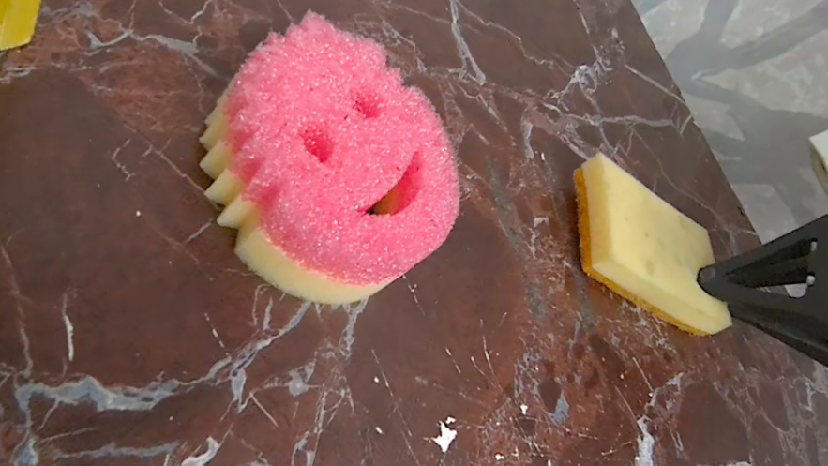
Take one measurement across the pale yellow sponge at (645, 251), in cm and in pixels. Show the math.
Actual size ≈ 12.2 cm
Edges: (576, 200), (729, 313)
Size in pixels = sqrt((729 - 576)^2 + (313 - 200)^2) = 190 px
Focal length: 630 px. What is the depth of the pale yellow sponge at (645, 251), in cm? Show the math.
Distance from the camera = focal length * actual size / size in pixels = 630 * 12.2 / 190 = 40.5 cm
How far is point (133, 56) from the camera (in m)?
0.25
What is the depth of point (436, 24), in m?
0.38
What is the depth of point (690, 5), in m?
0.61
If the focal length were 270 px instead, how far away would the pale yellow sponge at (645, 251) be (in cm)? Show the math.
Distance from the camera = focal length * actual size / size in pixels = 270 * 12.2 / 190 = 17.3 cm
